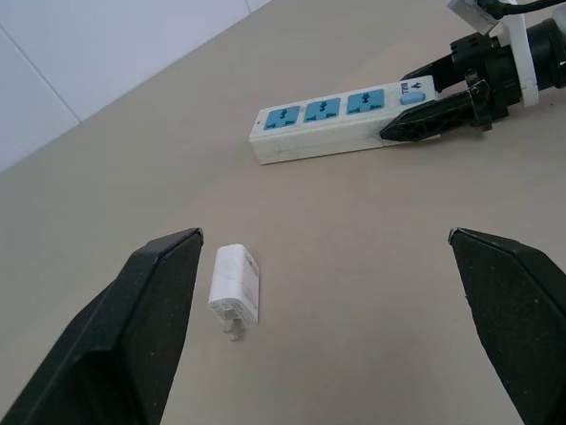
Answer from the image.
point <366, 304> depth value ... 24 cm
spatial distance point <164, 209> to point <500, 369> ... 35 cm
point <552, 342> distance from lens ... 6 cm
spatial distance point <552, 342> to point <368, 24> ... 54 cm
